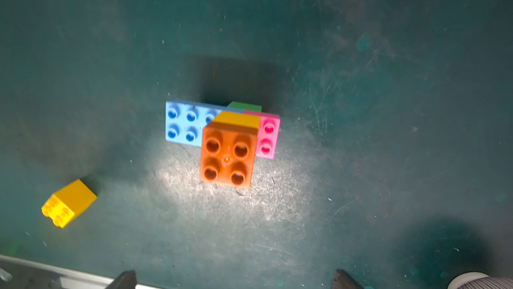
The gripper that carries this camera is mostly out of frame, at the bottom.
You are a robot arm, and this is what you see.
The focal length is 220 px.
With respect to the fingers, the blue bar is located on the left.
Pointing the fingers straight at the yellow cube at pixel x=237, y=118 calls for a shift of 6 millimetres right and 45 millimetres up.
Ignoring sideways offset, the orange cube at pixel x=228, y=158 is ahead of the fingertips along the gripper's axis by 54 millimetres.
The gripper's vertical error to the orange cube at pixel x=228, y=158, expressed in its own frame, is 32 millimetres up.
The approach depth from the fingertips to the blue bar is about 121 millimetres.
